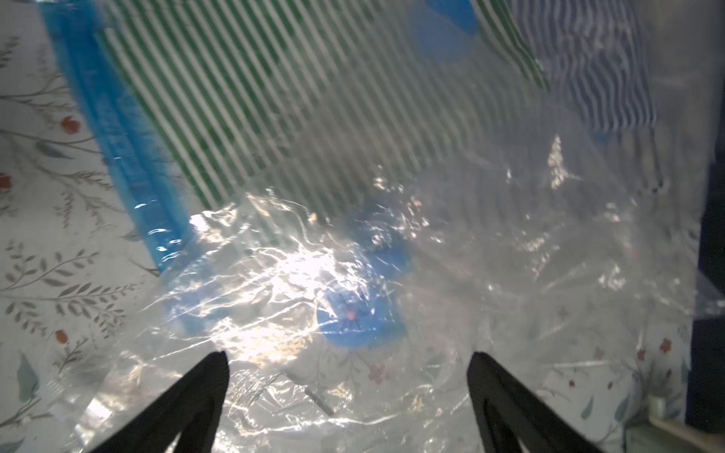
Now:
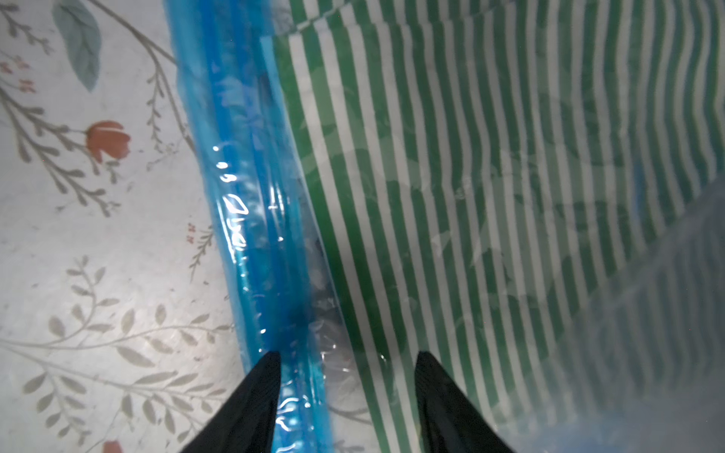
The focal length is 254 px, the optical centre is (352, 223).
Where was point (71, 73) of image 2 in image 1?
out of view
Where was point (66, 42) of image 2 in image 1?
out of view
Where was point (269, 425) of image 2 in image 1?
on the gripper
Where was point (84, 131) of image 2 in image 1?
out of view
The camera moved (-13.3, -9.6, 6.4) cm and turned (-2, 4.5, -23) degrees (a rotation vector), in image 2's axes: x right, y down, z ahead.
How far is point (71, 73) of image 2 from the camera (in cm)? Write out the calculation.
Same point in image 1: out of view, so can't triangulate
Estimated depth ≈ 7.5 cm
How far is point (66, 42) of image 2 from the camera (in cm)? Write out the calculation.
Same point in image 1: out of view, so can't triangulate
Estimated depth ≈ 7.4 cm
